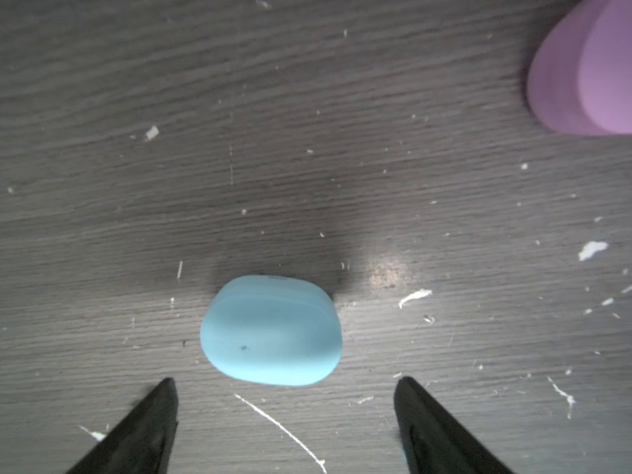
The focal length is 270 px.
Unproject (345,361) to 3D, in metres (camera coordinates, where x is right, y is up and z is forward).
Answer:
(0.015, -0.061, 0.141)

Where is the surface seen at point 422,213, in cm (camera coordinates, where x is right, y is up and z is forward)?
(4.5, 0.9, 11.8)

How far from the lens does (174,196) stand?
110mm

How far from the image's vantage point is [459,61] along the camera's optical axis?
10.2 centimetres

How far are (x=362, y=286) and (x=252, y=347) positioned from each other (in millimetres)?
56

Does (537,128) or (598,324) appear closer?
(537,128)

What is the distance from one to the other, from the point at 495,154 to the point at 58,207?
18.7 cm

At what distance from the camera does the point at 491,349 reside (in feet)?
0.47

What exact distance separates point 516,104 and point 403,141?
42mm

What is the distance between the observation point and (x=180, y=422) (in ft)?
0.49

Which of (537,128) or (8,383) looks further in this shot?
(8,383)

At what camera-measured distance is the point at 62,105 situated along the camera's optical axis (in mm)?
97

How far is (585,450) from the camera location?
0.549 feet

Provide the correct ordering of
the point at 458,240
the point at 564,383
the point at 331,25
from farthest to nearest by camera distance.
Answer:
1. the point at 564,383
2. the point at 458,240
3. the point at 331,25

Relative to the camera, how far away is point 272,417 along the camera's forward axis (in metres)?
0.15

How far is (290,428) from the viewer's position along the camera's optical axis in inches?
6.07

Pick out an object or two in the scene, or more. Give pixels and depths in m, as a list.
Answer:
- grey worktop (50, 205): 0.108 m
- blue case (270, 330): 0.102 m

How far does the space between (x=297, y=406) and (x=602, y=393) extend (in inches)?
6.37
